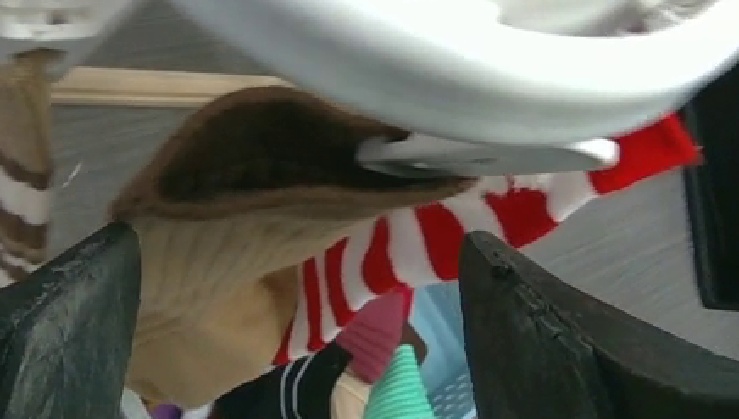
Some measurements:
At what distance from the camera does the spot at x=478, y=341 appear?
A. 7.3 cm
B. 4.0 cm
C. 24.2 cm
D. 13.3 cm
D. 13.3 cm
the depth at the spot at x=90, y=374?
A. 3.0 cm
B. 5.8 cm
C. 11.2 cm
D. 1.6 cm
C. 11.2 cm
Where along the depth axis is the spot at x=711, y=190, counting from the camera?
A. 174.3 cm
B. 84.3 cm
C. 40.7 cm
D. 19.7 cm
D. 19.7 cm
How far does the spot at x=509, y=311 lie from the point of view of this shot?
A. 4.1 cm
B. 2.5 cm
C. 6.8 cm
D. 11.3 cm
D. 11.3 cm
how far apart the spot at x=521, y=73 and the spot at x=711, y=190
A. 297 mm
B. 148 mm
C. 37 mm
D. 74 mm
B. 148 mm
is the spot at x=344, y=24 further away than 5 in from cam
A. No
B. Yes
A. No
